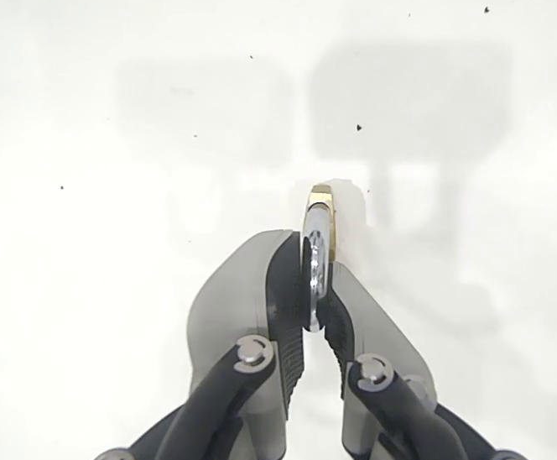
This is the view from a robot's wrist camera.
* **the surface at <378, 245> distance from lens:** 0.166 m
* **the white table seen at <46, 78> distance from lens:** 0.191 m
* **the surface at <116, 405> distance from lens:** 0.227 m
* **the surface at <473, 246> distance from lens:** 0.155 m
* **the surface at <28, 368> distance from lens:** 0.239 m
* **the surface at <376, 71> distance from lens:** 0.152 m
